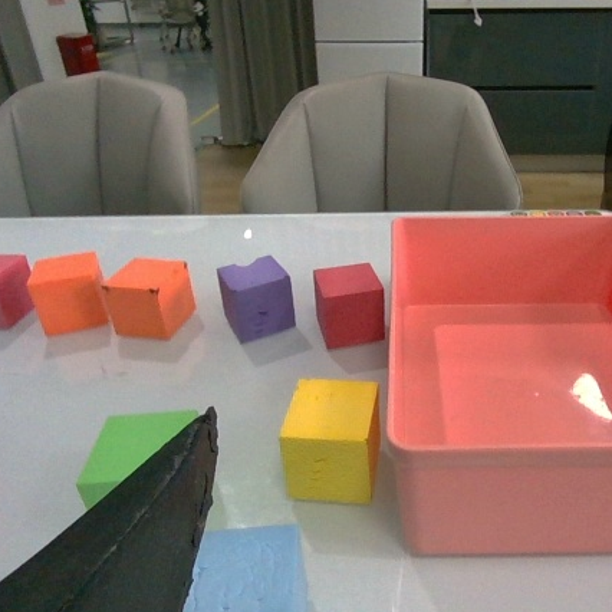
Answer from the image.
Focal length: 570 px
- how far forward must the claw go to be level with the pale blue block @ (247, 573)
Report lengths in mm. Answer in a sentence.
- The pale blue block @ (247, 573) lies ahead of the gripper tips, along the gripper axis, by 104 mm.
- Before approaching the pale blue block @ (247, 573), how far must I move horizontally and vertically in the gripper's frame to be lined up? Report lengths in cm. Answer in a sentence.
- It's 7.8 cm left and 19.9 cm down in the gripper's frame.
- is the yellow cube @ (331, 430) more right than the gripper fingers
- No.
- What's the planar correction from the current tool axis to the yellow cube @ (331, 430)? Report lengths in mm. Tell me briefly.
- The gripper should go 44 mm left and 200 mm down.
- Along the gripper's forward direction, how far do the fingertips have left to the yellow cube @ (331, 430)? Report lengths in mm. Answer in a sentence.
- Depth-wise, along the approach, the yellow cube @ (331, 430) lies in front of the fingers by 209 mm.
